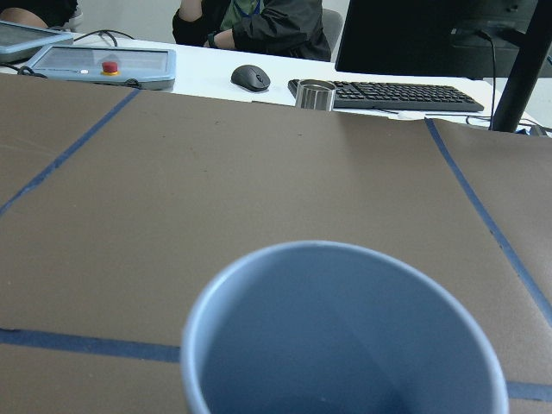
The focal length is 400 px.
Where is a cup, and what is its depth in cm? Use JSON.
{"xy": [307, 327], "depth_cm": 15.7}
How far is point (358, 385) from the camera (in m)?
0.161
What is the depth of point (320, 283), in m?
0.150
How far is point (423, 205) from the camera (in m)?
0.372
